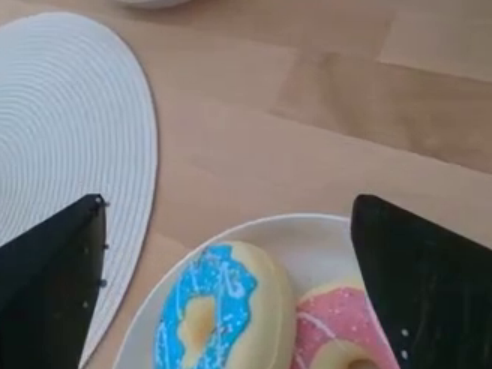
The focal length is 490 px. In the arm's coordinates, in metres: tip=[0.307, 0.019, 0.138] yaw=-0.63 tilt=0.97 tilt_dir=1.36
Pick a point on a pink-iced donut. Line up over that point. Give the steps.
Pink-iced donut: pixel (350, 360)
Spot straight below the gripper: (384, 308)
Error right in the picture ≈ -0.014 m
Error up in the picture ≈ -0.022 m
Picture right, in the arm's axes = (cos(yaw), sin(yaw)) = (cos(-0.63), sin(-0.63)) = (0.808, -0.589)
Picture up, in the arm's axes = (-sin(yaw), cos(yaw)) = (0.589, 0.808)
Move = error right × picture right + error up × picture up = -0.014 × (0.808, -0.589) + (-0.022) × (0.589, 0.808) = (-0.024, -0.010) m
Target = tip + move = (0.307, 0.019) + (-0.024, -0.010) = (0.283, 0.009) m
Length of the move = √((-0.024)² + (-0.010)²) = 0.026 m
Lined up already (within 0.02 m)? 0.026 ≥ 0.02, so no
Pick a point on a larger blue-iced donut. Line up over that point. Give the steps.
Larger blue-iced donut: pixel (209, 306)
Spot straight below the gripper: (384, 308)
Error right in the picture ≈ -0.067 m
Error up in the picture ≈ 0.000 m
Picture right, in the arm's axes = (cos(yaw), sin(yaw)) = (cos(-0.63), sin(-0.63)) = (0.808, -0.589)
Picture up, in the arm's axes = (-sin(yaw), cos(yaw)) = (0.589, 0.808)
Move = error right × picture right + error up × picture up = -0.067 × (0.808, -0.589) + 0.000 × (0.589, 0.808) = (-0.054, 0.039) m
Target = tip + move = (0.307, 0.019) + (-0.054, 0.039) = (0.253, 0.058) m
Length of the move = √((-0.054)² + 0.039²) = 0.067 m
Lined up already (within 0.02 m)? 0.067 ≥ 0.02, so no
